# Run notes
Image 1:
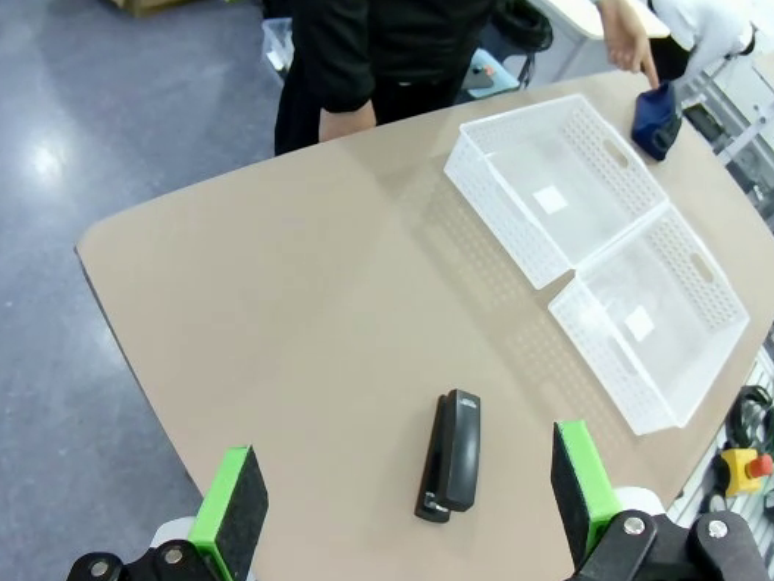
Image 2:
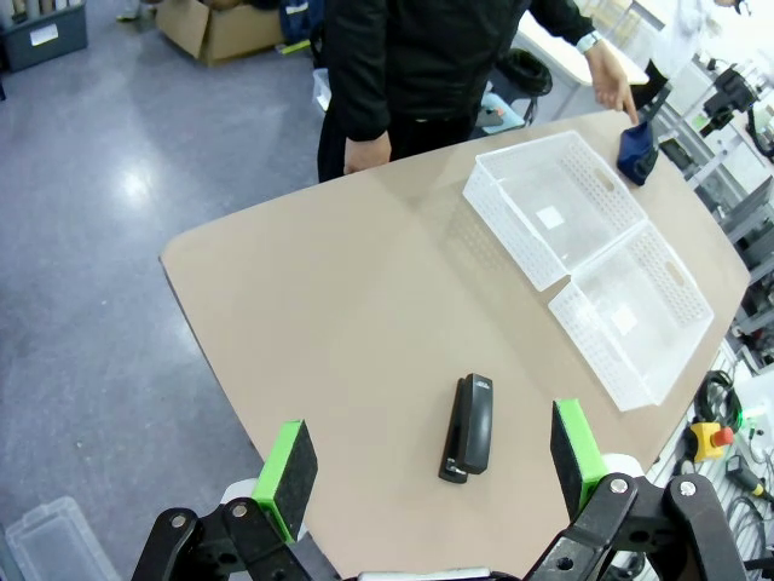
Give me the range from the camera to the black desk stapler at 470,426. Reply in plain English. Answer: The camera is 43.4 centimeters from the black desk stapler at 470,426.
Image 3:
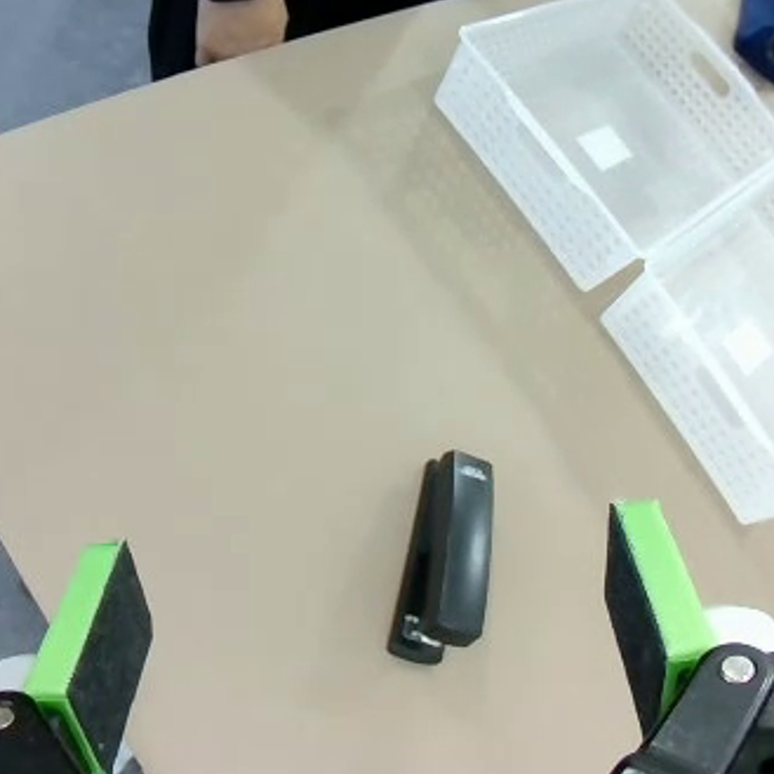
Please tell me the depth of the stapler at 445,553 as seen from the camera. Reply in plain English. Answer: Around 43.5 centimeters.
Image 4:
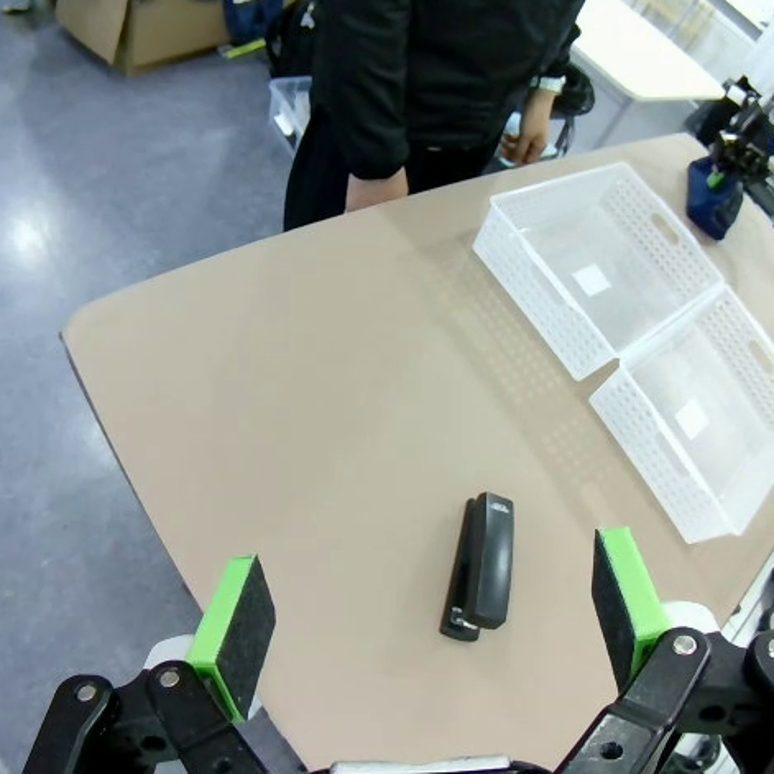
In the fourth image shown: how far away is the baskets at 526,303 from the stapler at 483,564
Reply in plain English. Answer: They're about 30.4 centimeters apart.
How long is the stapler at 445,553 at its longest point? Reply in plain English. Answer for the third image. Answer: Roughly 12.0 centimeters.
